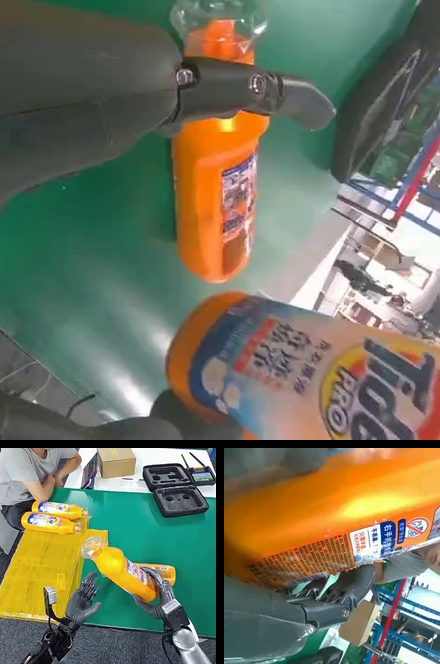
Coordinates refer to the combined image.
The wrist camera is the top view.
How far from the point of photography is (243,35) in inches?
9.63

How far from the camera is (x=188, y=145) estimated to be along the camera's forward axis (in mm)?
280

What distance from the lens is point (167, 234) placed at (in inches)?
15.70

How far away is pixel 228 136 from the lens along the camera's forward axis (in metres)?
0.27

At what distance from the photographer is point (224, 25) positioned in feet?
0.79

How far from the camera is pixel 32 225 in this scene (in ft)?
0.84

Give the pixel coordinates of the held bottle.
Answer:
[398,386]

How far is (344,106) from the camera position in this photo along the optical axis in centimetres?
61.2
